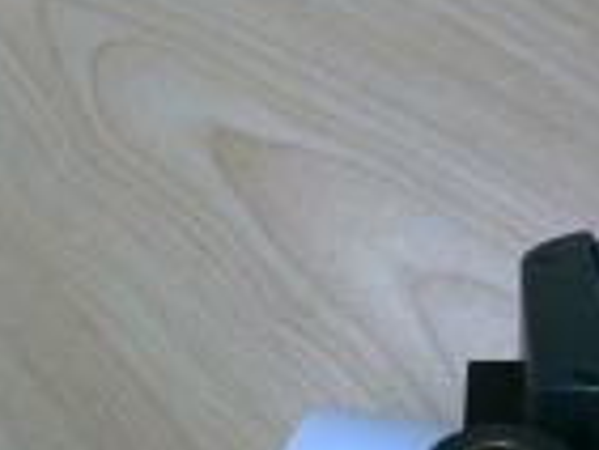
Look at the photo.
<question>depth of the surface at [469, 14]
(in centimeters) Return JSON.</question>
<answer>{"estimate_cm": 18.9}</answer>
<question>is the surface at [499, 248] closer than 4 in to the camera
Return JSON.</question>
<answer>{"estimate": false}</answer>
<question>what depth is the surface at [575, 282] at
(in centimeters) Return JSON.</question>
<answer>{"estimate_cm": 9.5}</answer>
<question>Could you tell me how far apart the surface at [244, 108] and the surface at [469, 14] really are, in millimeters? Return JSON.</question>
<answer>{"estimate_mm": 50}</answer>
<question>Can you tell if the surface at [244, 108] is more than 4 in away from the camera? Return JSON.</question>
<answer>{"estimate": true}</answer>
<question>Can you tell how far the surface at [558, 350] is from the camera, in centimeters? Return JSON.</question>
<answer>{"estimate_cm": 8.1}</answer>
